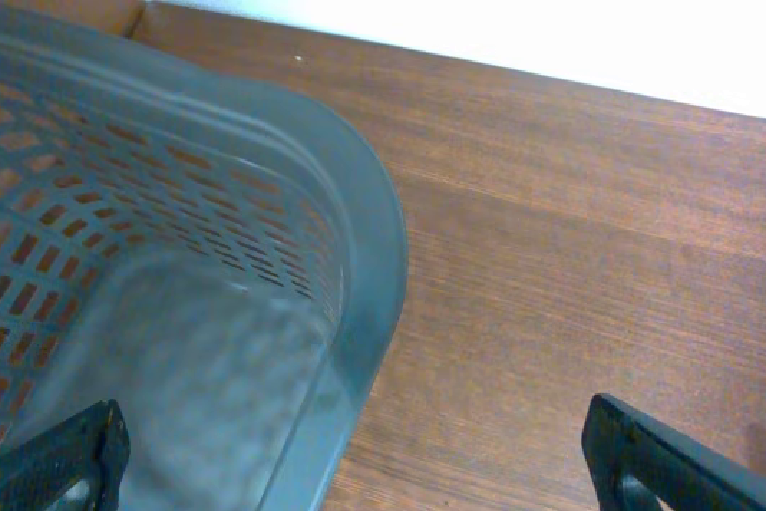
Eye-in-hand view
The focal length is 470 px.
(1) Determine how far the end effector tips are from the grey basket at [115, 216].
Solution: 35.0 cm.
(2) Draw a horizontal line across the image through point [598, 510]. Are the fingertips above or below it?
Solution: Above.
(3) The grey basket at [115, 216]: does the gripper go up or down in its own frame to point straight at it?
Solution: Down.
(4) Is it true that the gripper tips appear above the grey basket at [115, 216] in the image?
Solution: No.
